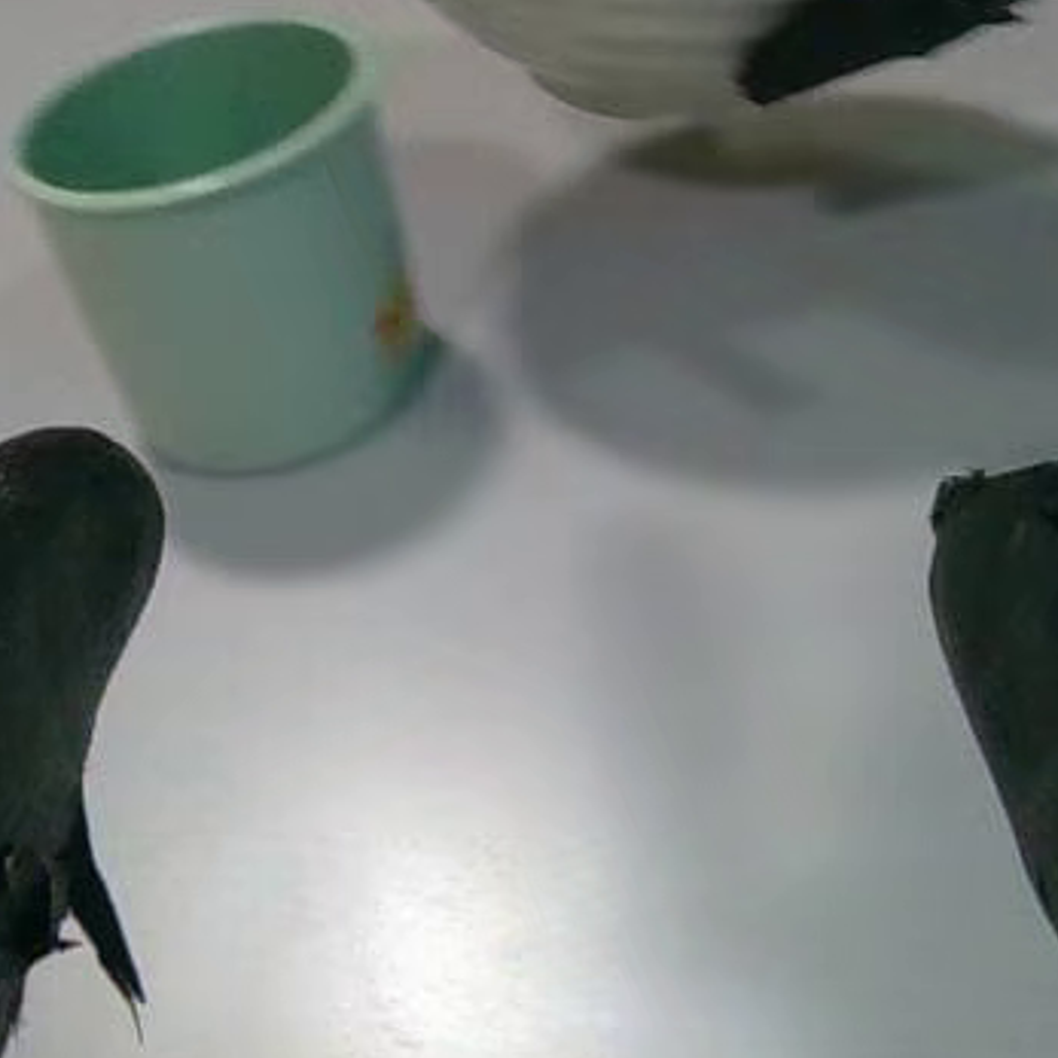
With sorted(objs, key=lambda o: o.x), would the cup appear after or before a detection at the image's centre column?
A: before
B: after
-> A: before
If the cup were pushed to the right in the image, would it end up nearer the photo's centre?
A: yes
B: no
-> A: yes
